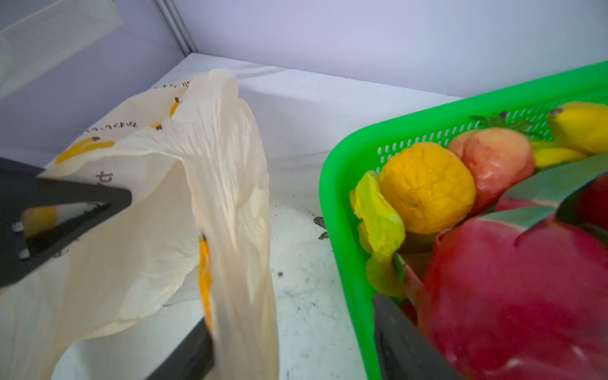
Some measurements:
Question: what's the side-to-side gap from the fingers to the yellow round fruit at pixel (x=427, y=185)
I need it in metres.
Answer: Probably 0.088 m right.

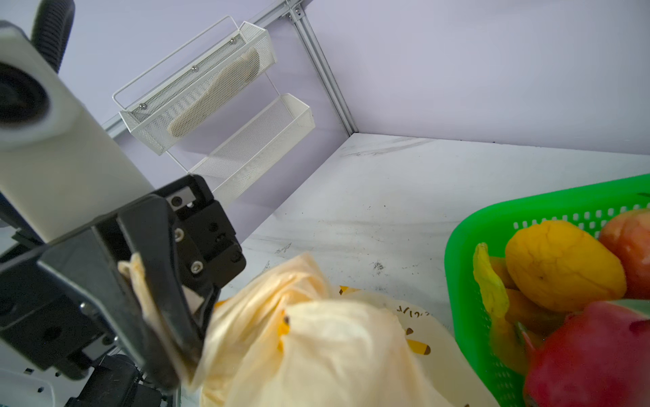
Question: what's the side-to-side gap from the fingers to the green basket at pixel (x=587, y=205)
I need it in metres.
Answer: Probably 0.238 m right.

